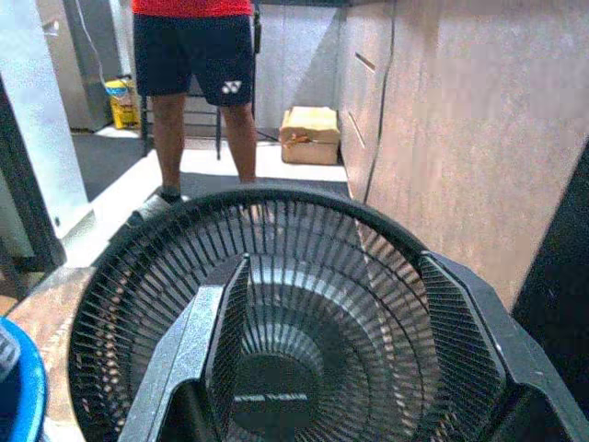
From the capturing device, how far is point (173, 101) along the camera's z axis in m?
1.21

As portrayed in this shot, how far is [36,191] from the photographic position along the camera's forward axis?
1.03 m

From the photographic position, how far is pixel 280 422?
1.028ft

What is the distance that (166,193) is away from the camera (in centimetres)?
140.0

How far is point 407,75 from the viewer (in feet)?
2.71

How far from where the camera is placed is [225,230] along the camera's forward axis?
28.8 cm

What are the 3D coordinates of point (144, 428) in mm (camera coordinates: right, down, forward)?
(-25, 35, 63)

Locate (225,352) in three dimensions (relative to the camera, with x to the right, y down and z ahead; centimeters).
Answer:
(-1.5, 2.9, 8.1)

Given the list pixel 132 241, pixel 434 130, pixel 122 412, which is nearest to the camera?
pixel 132 241

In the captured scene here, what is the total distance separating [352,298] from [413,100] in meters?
0.60

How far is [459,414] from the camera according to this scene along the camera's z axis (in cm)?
8.3

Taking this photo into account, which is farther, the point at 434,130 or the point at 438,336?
the point at 434,130

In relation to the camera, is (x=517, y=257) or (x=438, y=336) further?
(x=517, y=257)

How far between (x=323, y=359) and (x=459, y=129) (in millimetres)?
398

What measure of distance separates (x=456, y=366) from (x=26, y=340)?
332 mm

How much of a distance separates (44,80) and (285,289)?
3.659 ft

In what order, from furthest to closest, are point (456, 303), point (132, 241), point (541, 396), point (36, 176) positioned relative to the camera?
point (36, 176), point (132, 241), point (456, 303), point (541, 396)

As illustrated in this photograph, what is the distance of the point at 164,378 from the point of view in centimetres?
6.8

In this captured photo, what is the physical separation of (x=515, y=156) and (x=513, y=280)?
13.1 cm

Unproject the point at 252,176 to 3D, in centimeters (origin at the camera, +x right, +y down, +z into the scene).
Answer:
(-15.1, -14.9, 136.2)

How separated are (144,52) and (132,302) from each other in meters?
1.04

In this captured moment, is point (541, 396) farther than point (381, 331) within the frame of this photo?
No

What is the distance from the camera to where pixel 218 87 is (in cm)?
114.2
